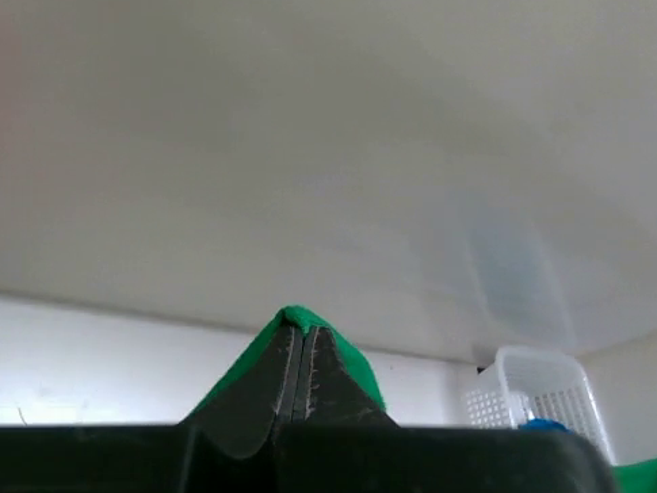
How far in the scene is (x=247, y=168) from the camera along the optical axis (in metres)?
0.36

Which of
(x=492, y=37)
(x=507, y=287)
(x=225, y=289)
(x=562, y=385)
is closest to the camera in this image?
(x=492, y=37)

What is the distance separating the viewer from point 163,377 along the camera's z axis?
1.737ft

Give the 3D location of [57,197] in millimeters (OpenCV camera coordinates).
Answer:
(-186, -34, 365)

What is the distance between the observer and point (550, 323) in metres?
0.72

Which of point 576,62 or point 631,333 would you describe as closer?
point 576,62

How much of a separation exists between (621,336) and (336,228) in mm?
614

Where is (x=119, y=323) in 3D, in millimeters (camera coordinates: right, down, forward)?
(-209, 77, 526)

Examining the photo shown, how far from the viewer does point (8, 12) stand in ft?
0.79

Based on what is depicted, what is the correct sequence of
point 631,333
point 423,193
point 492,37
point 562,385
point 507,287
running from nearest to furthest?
point 492,37
point 423,193
point 507,287
point 631,333
point 562,385

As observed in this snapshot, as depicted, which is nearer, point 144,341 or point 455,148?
point 455,148

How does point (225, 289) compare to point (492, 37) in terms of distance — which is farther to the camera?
point (225, 289)

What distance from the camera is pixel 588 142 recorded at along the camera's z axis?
1.199 feet

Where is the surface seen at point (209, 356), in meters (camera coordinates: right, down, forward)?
(-0.130, 0.120, 0.573)

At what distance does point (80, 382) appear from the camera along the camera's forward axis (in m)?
0.48

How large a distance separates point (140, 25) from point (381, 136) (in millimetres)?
153

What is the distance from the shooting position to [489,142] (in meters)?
0.35

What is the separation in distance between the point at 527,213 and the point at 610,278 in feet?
0.74

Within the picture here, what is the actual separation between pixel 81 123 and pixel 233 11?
0.12 meters

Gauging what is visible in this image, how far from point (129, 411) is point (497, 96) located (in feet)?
1.37

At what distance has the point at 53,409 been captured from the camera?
0.45m

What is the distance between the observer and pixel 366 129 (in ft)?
1.09

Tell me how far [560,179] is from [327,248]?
7.76 inches
